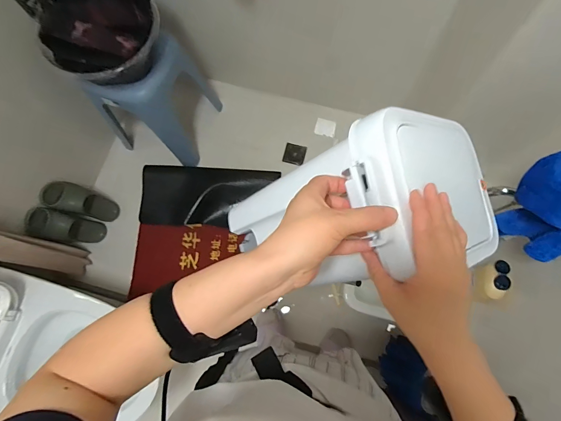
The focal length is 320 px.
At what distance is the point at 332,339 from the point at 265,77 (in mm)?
1088

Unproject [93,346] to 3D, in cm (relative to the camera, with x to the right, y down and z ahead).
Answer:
(-15.1, 11.2, 27.6)

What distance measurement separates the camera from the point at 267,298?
0.942 ft

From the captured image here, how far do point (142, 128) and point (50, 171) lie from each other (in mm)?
403

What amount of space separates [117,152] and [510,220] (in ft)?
4.976

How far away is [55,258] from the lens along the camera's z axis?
1.326m

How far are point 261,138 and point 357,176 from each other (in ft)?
3.903

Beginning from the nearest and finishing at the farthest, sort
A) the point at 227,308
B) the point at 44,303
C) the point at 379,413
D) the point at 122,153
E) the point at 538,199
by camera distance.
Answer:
the point at 227,308 < the point at 379,413 < the point at 538,199 < the point at 44,303 < the point at 122,153

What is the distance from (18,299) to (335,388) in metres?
1.004

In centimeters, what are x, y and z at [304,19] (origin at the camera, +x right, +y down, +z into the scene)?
(9.7, -74.1, 124.8)

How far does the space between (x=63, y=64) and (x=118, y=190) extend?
61.8 cm

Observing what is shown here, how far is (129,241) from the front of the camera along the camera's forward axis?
58.94 inches

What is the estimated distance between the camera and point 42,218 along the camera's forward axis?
1231 millimetres

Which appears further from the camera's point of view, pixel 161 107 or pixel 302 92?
pixel 302 92

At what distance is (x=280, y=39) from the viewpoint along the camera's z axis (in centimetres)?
126.2

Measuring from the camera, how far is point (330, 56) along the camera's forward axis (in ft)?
4.474

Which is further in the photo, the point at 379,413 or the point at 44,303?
the point at 44,303

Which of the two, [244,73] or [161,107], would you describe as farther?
[244,73]

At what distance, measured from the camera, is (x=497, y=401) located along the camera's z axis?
10.89 inches

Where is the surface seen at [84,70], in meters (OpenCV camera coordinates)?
(-0.545, -0.391, 0.950)

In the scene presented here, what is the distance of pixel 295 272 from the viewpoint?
273 mm

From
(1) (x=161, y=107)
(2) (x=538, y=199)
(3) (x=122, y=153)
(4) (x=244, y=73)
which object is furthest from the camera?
(3) (x=122, y=153)

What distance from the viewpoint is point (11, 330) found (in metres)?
0.976
